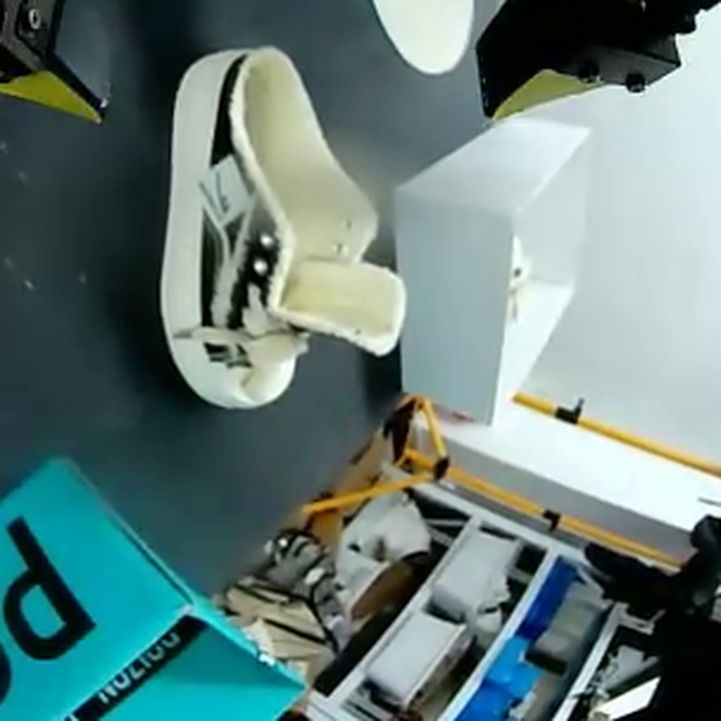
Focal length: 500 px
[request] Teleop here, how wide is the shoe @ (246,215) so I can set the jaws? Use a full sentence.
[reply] Width-wise, the shoe @ (246,215) comes in at 138 mm.
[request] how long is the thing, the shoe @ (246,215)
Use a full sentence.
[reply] In real life, the shoe @ (246,215) is about 203 mm long.
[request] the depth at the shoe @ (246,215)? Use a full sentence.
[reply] The shoe @ (246,215) lies at roughly 291 mm from the camera.
